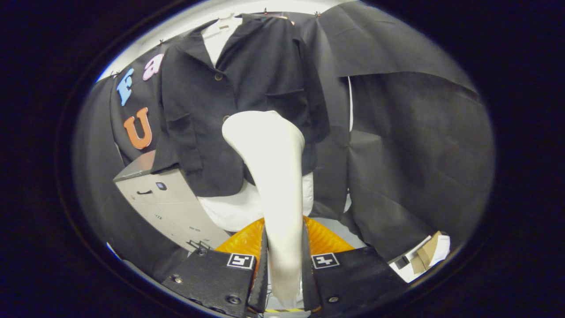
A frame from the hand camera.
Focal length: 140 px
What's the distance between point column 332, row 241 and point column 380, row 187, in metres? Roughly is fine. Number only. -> 0.89
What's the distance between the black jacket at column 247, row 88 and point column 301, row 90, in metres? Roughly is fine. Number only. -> 0.12
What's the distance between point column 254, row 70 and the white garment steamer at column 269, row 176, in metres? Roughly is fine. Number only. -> 0.29
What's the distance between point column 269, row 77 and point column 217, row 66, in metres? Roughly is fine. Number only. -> 0.13
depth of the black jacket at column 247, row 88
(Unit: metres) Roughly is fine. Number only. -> 0.27
